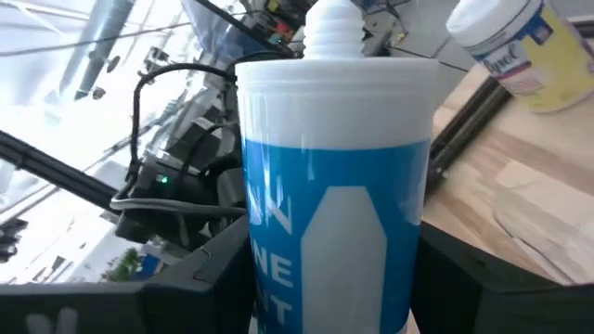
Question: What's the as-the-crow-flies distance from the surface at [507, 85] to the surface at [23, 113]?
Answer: The actual distance between the surface at [507, 85] and the surface at [23, 113] is close to 4.114 m.

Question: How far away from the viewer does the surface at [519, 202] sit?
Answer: The camera sees the surface at [519, 202] at a depth of 0.441 m.

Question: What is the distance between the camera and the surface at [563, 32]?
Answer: Measured from the camera, the surface at [563, 32] is 0.402 m away.

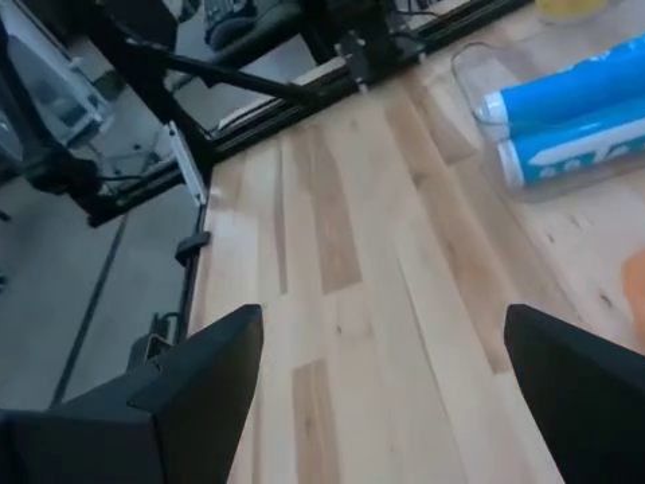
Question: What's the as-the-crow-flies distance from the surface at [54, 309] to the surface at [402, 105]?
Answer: The actual distance between the surface at [54, 309] and the surface at [402, 105] is close to 2.586 m.

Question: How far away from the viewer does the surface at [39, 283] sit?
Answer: The camera sees the surface at [39, 283] at a depth of 2.865 m.

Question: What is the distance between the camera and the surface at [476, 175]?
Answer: Measured from the camera, the surface at [476, 175] is 0.479 m away.

